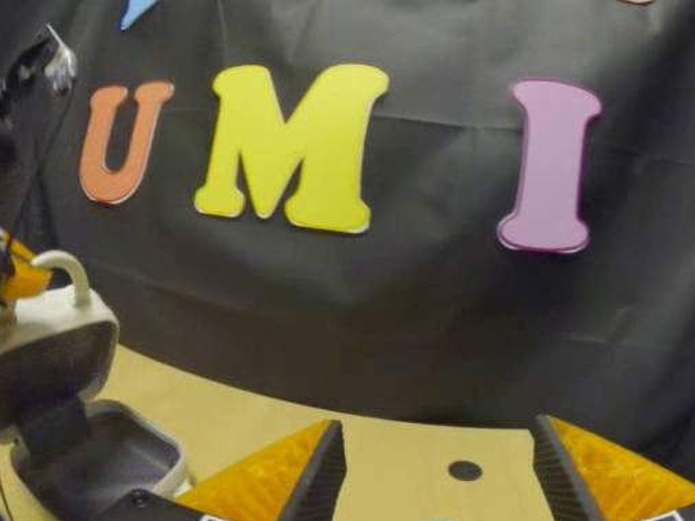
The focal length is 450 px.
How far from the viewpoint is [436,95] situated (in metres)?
0.72

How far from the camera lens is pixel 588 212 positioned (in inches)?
27.30

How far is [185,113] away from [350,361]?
0.65 meters

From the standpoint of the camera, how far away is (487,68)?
69.6 centimetres

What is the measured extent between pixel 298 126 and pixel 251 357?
49.9 centimetres

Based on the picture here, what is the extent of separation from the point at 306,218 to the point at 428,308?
27.4 centimetres

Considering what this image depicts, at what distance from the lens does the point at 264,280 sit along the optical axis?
2.665ft

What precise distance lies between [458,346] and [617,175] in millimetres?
446

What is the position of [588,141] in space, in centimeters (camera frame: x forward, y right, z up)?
(67.4, 40.2, 23.9)

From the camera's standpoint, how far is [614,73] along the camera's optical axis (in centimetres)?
64.2

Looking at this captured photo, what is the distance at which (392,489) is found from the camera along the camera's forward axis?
1.895 ft

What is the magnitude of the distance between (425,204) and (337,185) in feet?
0.51

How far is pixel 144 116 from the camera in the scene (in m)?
0.88

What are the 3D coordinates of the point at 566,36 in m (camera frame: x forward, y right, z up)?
(0.660, 0.372, 0.470)

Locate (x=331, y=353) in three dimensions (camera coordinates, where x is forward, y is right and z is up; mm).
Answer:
(820, -32, -191)

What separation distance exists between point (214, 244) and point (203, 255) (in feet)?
0.12

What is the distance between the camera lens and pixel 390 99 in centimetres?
73.5

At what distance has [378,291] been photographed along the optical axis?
30.15 inches
